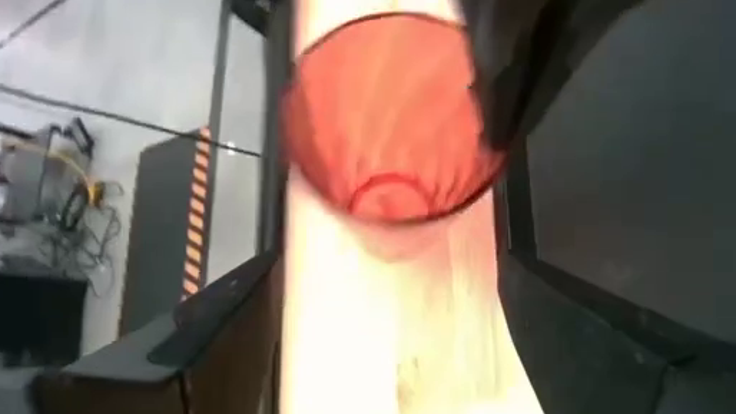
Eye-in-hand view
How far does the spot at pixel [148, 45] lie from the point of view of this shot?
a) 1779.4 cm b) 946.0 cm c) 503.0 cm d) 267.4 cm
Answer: d
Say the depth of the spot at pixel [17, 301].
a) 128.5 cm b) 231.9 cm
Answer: b
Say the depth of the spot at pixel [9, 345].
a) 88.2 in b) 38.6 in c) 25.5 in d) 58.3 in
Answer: a
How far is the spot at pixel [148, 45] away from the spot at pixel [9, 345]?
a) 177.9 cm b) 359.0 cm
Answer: a
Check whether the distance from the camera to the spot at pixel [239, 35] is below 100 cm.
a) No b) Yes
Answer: a
